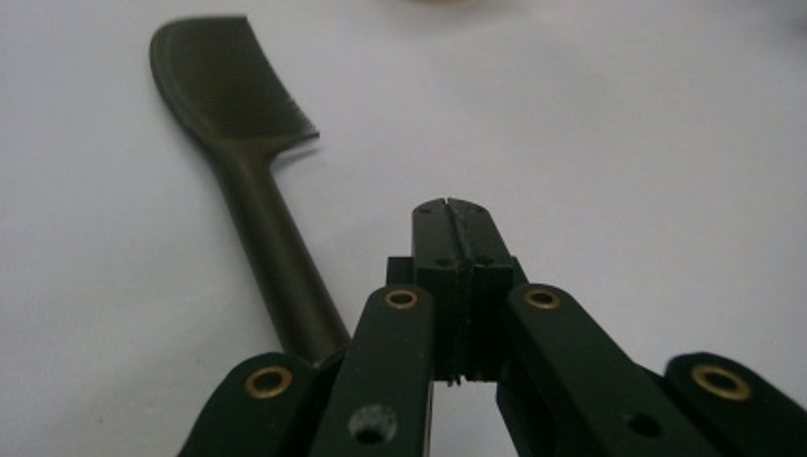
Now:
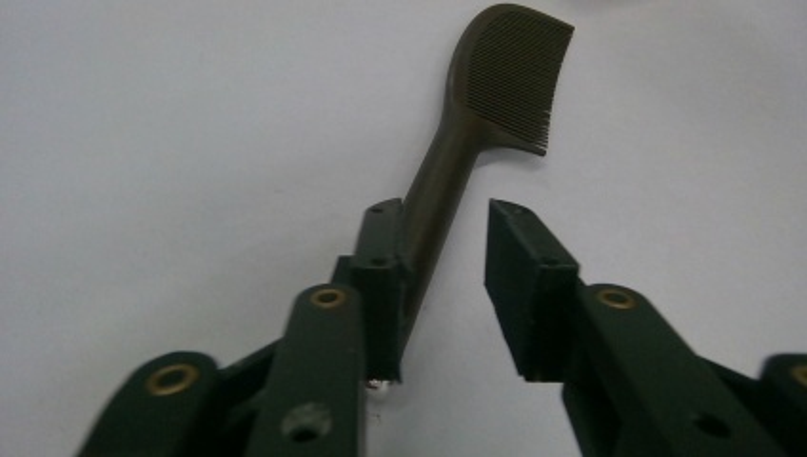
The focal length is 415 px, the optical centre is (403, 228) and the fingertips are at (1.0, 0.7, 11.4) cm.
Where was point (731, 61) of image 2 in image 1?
[550, 80]
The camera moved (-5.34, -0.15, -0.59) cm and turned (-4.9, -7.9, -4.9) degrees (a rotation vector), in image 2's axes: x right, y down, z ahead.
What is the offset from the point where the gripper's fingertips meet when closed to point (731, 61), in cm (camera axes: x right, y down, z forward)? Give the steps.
Same point in image 1: (550, 80)
Lens distortion: small
Corrected for the turn = (550, 80) rotated by (4.9, 7.9, 4.9) degrees = (640, 45)
Shift in x = 640 - 731 = -91 px
Pixels from centre = 640 - 403 = 237 px
Depth = (focal length * move right - pixels from centre * move ahead) / shift = (415 * (-5.34) - 237 * (-0.59)) / (-91) = (-2216.1 - (-139.83)) / (-91) = -2076.27 / (-91) = 22.8 cm
Right of the camera ~ 18.2 cm
Down from the camera ~ -9.3 cm
From the fingertips = (right, down, depth) - fingertips = (18.2, -9.3, 22.8) - (1.0, 0.7, 11.4) = (17.2, -10.0, 11.4) cm
Between the fingers? no
